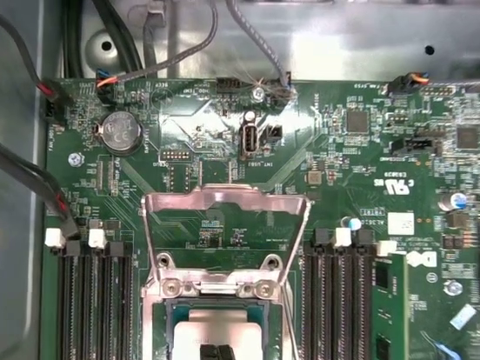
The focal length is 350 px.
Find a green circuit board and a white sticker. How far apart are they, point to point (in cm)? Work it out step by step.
Green circuit board: pixel (376, 156), depth ≈ 17.8 cm
White sticker: pixel (399, 222), depth ≈ 17.6 cm
Difference across the image ≈ 3.6 cm
Depth difference = 17.8 - 17.6 = 0.2 cm
Straight-line distance = sqrt(difference across the image^2 + depth difference^2) = sqrt(3.6^2 + 0.2^2) = 3.6 cm
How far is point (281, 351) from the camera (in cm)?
17.2
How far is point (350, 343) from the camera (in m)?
0.170
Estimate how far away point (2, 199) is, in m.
0.146
